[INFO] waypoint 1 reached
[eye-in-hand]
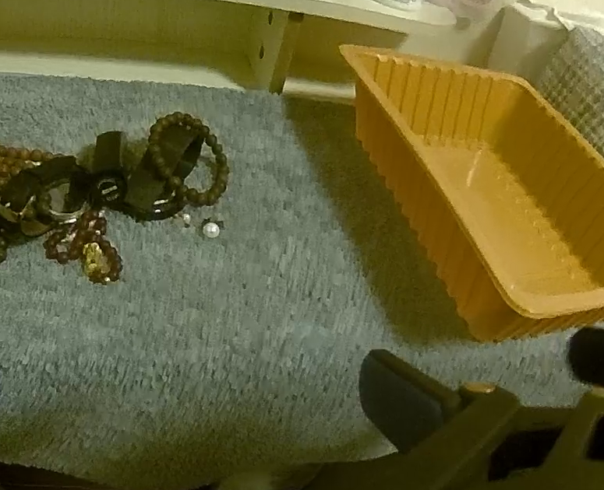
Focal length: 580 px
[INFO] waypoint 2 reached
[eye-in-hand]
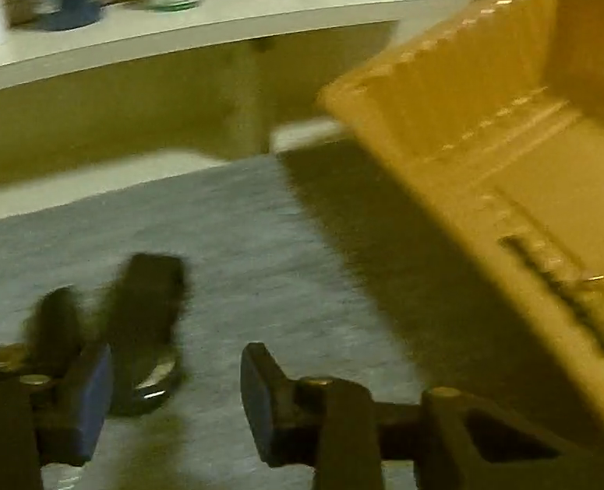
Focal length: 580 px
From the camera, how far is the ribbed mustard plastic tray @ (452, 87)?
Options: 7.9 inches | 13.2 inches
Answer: 13.2 inches
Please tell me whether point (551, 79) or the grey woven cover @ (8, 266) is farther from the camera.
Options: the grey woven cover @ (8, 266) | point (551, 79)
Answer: point (551, 79)
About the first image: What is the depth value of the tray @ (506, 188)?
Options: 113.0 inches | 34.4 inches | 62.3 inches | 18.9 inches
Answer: 18.9 inches
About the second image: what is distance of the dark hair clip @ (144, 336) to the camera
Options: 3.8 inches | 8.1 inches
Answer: 8.1 inches
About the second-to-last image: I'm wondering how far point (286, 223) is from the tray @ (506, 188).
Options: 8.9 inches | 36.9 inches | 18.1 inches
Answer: 8.9 inches
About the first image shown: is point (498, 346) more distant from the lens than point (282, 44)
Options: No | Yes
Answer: No
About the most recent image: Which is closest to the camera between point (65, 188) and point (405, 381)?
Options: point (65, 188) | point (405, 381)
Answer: point (405, 381)
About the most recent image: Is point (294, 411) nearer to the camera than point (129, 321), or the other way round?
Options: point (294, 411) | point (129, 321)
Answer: point (294, 411)
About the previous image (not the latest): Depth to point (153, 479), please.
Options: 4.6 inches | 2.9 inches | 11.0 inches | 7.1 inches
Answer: 11.0 inches
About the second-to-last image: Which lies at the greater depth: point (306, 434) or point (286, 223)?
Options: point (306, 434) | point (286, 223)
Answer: point (286, 223)
